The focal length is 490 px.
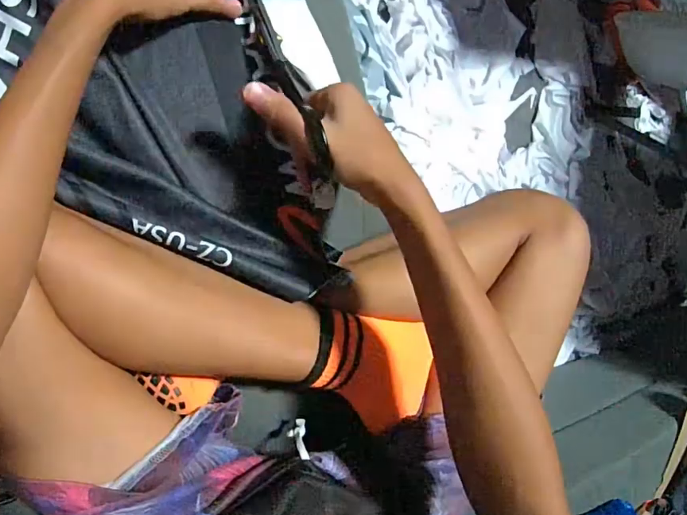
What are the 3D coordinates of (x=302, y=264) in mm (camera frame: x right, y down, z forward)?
(-33, 6, 403)

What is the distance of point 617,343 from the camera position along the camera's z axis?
106.3 centimetres

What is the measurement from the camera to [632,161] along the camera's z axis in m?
1.077

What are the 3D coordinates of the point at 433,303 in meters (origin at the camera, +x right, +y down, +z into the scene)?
(0.060, 0.029, 0.322)

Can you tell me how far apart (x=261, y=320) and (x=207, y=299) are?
0.047 meters

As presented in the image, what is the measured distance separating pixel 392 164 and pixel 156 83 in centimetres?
19.3

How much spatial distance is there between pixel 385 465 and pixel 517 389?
0.183 m

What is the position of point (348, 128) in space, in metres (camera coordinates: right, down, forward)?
(0.006, -0.089, 0.328)

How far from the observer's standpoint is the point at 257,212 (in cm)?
39.5

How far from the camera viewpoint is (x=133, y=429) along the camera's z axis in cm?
33.2

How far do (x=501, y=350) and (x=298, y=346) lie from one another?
0.535 feet

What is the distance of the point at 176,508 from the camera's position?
324 mm

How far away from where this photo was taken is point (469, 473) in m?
0.303

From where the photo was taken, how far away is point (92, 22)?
0.249 m

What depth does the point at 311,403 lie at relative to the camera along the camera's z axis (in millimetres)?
431

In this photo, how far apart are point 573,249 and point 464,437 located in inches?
10.25

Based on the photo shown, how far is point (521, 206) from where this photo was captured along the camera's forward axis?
0.477m

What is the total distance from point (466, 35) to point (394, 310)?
2.185 feet
